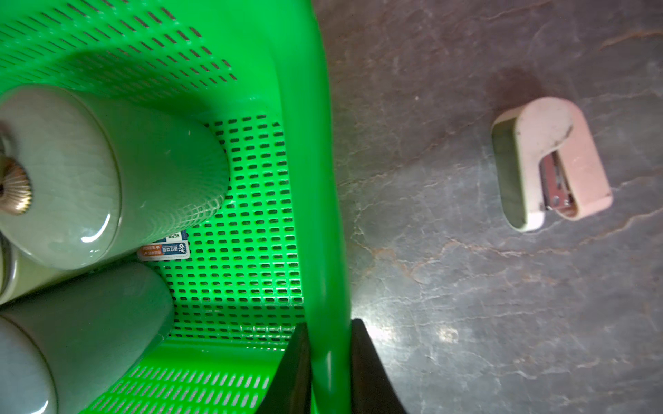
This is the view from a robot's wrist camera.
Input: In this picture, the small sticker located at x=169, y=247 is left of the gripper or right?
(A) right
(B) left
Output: (B)
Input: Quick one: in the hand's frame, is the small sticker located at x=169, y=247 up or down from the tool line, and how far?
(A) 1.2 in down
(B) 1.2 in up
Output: (A)
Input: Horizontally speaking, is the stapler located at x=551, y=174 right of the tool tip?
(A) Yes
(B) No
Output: (A)
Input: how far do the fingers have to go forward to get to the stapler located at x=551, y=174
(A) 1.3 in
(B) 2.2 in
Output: (B)
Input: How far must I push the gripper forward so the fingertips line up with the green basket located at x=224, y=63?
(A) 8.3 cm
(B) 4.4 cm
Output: (A)
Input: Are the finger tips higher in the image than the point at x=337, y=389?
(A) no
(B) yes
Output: (B)
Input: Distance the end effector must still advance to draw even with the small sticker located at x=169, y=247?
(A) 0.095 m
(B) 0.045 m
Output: (A)
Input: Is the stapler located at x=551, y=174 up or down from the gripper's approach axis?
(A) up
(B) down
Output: (A)
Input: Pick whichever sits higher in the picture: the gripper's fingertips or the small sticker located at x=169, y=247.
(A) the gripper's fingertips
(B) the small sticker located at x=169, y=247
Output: (B)
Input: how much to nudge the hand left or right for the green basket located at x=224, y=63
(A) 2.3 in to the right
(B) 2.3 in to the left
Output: (B)
